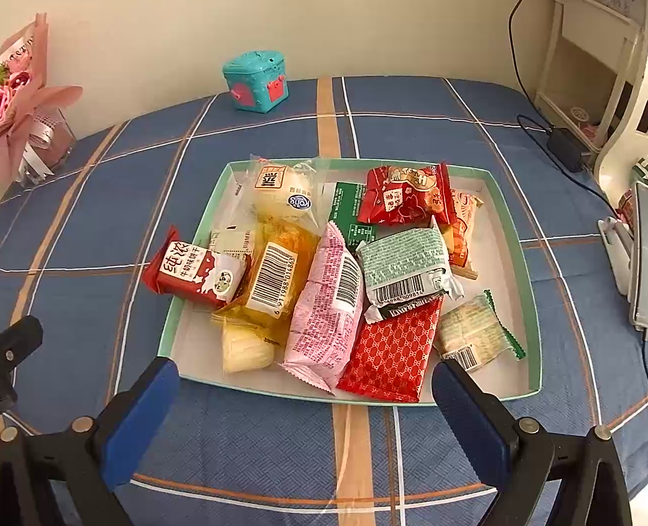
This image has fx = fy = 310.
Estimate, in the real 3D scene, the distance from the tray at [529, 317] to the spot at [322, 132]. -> 32.0 cm.
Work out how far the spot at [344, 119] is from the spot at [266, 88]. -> 12.9 cm.
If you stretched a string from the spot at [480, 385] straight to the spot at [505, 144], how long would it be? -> 34.0 cm.
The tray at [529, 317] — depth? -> 20.7 cm.
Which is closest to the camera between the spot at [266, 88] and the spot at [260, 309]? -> The spot at [260, 309].
